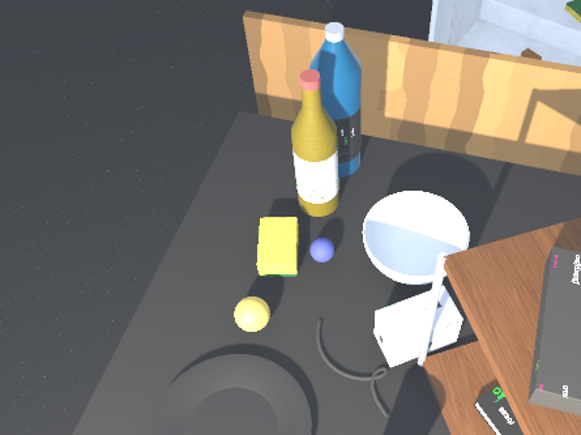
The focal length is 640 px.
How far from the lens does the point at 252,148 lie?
130.4 cm

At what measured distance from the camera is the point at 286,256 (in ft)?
3.592

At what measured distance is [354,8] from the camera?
101.94 inches

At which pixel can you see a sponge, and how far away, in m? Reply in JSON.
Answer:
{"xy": [278, 247], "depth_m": 1.108}

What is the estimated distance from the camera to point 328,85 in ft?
3.477

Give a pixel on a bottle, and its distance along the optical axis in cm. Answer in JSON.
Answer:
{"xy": [341, 94], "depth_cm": 107.3}

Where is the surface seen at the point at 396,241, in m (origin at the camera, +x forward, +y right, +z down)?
(1.134, 0.190, 0.042)

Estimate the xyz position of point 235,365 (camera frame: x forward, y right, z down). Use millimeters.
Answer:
(1011, -85, 231)

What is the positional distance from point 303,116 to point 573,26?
138.3cm

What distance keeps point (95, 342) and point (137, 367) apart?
799 mm

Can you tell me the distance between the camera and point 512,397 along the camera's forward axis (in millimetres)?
641

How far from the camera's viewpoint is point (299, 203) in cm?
119.7

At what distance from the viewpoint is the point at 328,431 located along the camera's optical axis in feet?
3.103

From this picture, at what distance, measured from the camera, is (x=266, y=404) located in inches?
38.44
